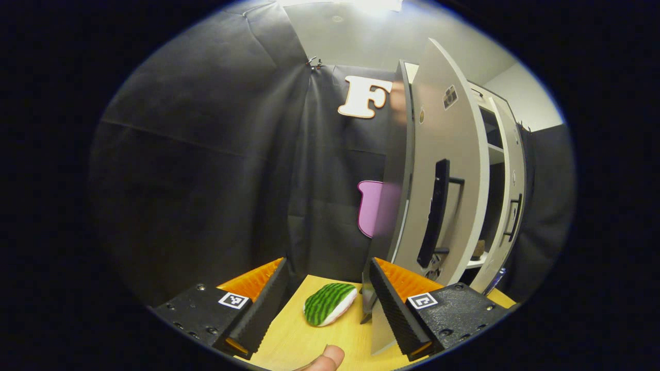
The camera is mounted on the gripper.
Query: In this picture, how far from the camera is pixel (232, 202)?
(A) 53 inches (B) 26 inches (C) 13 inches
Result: C
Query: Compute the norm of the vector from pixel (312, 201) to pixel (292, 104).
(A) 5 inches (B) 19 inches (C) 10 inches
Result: B
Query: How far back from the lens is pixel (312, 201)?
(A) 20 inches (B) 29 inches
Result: B
